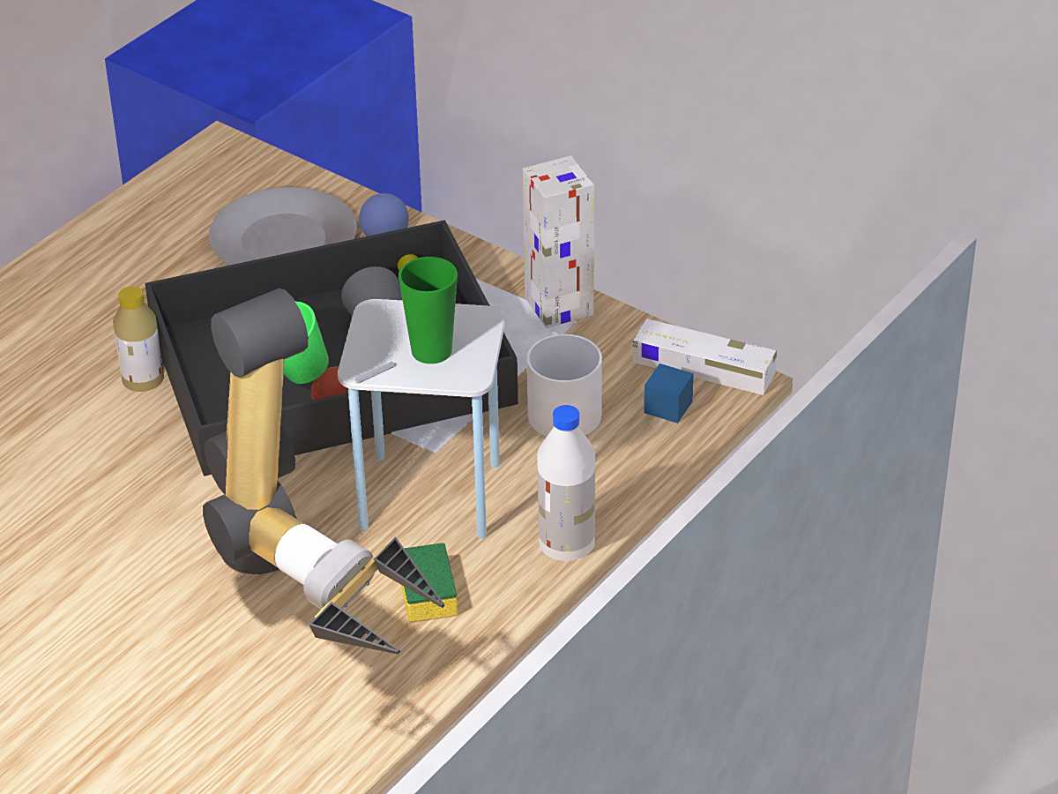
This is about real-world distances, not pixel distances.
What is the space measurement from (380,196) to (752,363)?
0.573m

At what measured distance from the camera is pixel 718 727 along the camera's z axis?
284.4 cm

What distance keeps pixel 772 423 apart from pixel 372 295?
73.5cm

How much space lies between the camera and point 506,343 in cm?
314.6

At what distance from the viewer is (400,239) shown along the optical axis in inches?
131.12

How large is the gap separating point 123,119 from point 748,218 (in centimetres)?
118.5

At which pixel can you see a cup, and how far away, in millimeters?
[429, 307], 2807 millimeters

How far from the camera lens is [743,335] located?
14.968ft

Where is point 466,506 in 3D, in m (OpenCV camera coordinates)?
(-0.074, 0.130, 3.033)

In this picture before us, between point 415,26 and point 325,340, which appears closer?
point 325,340

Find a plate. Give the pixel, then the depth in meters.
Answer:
(279, 224), 3.458 meters

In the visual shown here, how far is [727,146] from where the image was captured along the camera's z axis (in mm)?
5010

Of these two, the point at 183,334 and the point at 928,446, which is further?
the point at 183,334

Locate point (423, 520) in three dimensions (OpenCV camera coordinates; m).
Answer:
(-0.125, 0.145, 3.017)

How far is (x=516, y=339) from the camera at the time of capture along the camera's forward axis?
10.720 ft

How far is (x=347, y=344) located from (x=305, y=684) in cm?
38.7

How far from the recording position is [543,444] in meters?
2.888

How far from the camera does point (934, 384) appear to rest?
2981 millimetres

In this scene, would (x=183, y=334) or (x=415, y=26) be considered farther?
(x=415, y=26)
